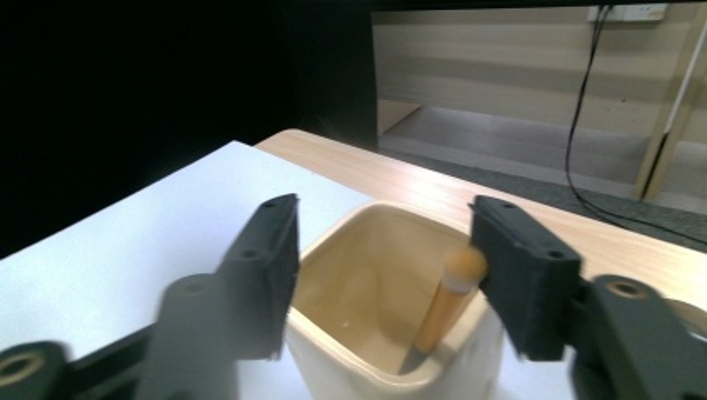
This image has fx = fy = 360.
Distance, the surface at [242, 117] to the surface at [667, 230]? 1364 mm.
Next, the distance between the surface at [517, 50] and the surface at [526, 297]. 1348 mm.
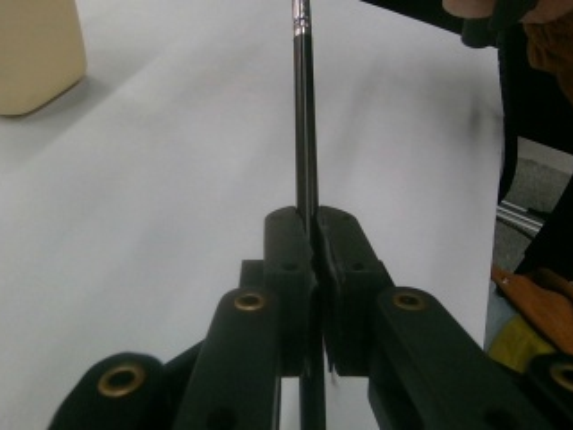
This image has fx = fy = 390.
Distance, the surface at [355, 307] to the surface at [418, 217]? 211 mm.
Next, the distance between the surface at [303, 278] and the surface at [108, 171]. 208 mm.
